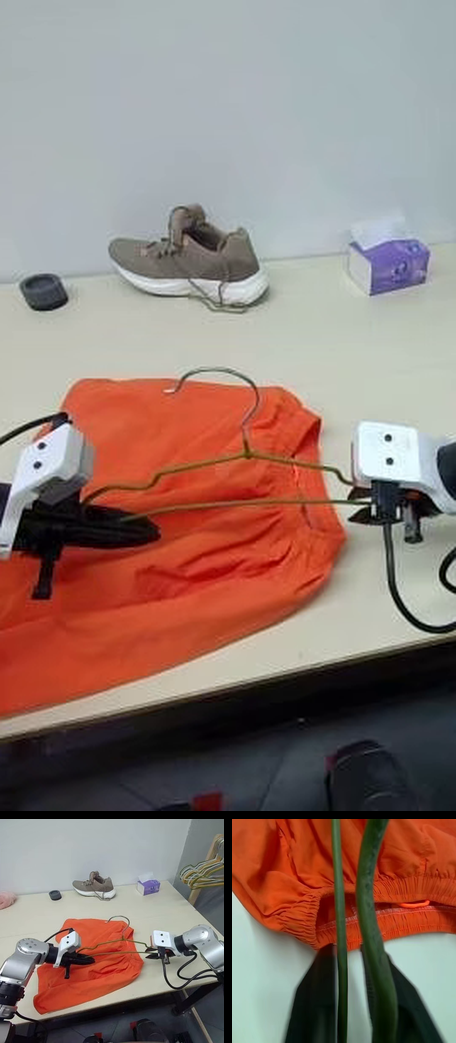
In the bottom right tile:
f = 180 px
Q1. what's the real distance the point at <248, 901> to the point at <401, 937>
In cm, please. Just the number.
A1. 14.4

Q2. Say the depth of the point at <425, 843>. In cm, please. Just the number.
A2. 17.3

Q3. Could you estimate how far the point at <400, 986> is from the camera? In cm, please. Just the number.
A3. 6.8

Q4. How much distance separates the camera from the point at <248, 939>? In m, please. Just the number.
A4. 0.145

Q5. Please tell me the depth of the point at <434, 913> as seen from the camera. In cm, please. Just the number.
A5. 19.2

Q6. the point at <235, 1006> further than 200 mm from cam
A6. no

